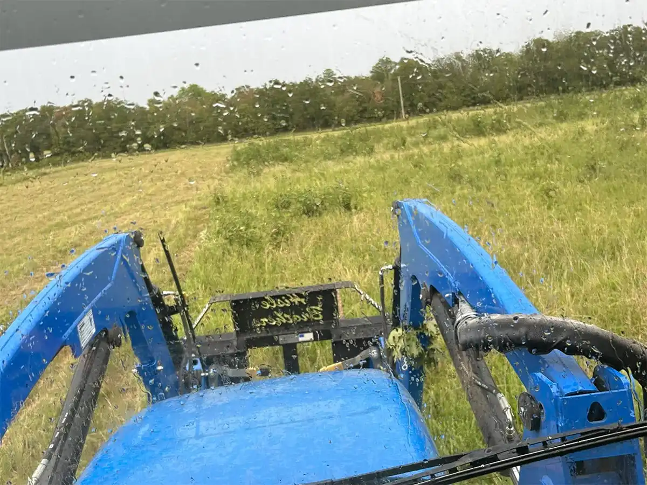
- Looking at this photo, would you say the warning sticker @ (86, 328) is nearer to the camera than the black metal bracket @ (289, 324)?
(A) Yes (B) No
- A
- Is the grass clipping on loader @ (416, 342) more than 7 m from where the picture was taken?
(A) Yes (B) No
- B
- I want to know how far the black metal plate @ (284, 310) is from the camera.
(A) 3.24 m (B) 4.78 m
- B
